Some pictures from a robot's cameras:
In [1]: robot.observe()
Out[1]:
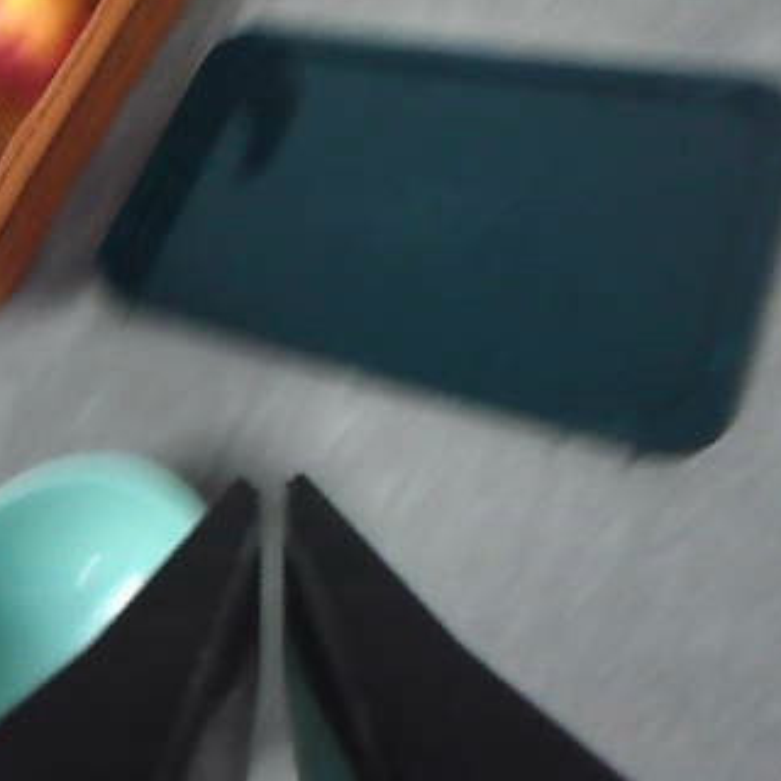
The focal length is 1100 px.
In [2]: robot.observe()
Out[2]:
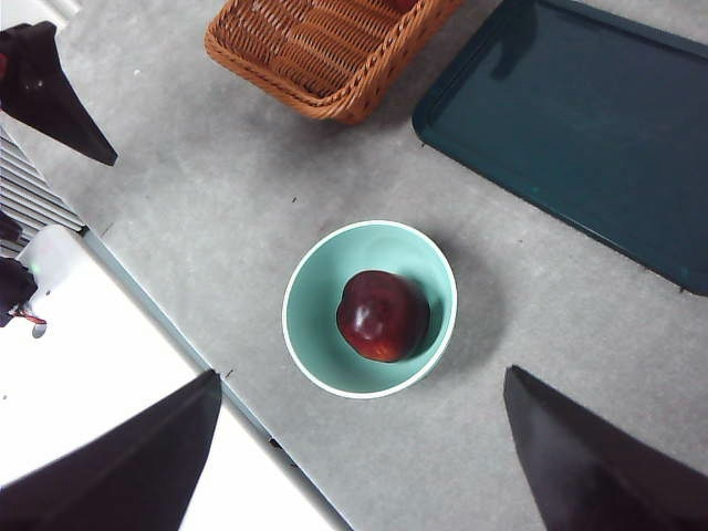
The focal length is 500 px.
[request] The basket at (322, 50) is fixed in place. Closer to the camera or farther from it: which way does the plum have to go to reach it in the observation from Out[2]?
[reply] Farther
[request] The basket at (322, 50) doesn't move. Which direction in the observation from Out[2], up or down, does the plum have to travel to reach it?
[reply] Up
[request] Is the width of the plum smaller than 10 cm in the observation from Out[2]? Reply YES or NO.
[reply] YES
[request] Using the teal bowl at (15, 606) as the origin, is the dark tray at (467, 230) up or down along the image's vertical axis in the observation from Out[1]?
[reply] Up
